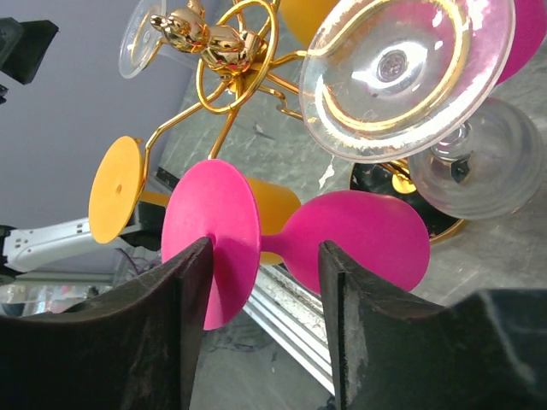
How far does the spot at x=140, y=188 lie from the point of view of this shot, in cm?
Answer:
20.8 cm.
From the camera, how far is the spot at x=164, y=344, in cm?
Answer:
Roughly 9.4 cm.
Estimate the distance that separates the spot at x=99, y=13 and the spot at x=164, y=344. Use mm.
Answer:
Roughly 812 mm.
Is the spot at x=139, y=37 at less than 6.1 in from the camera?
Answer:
no
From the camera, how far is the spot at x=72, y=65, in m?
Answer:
I'd say 0.689 m.
